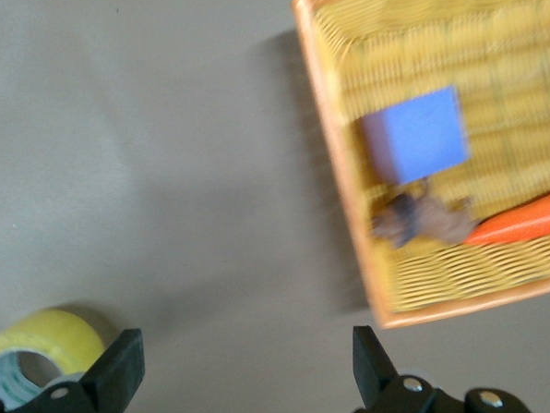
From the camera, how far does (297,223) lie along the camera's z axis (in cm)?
35.8

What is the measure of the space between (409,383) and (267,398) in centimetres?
33.0

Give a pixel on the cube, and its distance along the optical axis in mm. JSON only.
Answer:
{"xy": [415, 134], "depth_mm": 282}

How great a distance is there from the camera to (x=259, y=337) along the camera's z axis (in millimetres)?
378

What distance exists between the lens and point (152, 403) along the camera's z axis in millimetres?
388

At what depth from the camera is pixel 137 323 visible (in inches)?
14.70

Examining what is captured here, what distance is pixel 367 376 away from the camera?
0.415 feet

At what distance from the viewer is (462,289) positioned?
0.32m

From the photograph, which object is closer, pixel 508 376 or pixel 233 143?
pixel 233 143

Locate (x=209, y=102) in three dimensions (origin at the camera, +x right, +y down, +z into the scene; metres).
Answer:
(-0.062, -0.099, 0.338)

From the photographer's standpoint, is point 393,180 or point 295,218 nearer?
point 393,180

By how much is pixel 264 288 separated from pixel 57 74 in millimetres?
288

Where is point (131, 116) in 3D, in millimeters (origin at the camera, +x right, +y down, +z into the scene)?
(-138, -86, 339)

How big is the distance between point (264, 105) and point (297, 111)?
0.105 feet

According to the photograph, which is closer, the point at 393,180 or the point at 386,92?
the point at 393,180

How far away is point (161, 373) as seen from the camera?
15.07 inches

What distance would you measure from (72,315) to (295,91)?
12.68 inches

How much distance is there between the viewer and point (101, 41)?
0.33 metres
